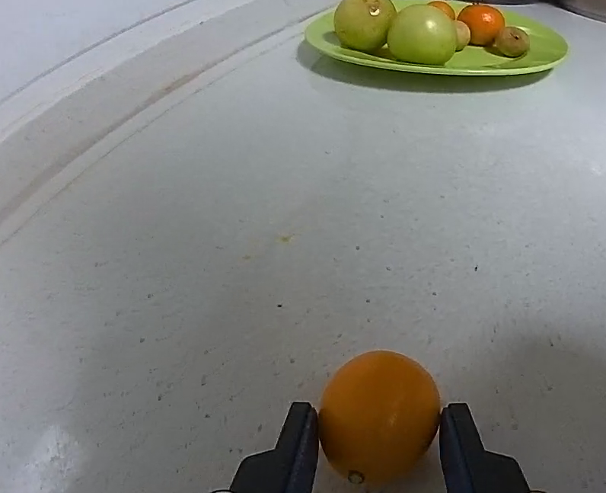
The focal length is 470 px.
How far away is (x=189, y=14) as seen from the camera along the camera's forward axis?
362 millimetres

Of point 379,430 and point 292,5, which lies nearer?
point 379,430

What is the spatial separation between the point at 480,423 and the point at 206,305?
0.111 meters

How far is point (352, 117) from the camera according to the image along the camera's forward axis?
0.928 feet

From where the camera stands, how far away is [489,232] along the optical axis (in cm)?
19.1

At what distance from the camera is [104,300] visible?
0.193 meters

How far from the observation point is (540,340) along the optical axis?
0.482 feet

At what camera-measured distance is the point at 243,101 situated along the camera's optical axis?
0.320 m

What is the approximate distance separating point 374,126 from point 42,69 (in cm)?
23.0

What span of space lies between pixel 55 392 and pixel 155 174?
14.3cm

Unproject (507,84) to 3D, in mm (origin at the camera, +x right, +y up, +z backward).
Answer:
(145, 123, -307)

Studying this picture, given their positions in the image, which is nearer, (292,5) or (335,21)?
(335,21)

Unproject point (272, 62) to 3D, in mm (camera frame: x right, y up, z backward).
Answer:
(-30, 157, -379)

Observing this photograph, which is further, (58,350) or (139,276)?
(139,276)

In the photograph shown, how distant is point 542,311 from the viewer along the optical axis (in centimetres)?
15.6

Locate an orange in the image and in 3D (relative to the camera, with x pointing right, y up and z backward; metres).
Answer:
[377,417], at (0.017, -0.041, -0.106)

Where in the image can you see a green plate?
[536,56]

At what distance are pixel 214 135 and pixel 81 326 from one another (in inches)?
5.92

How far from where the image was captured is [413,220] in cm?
20.3
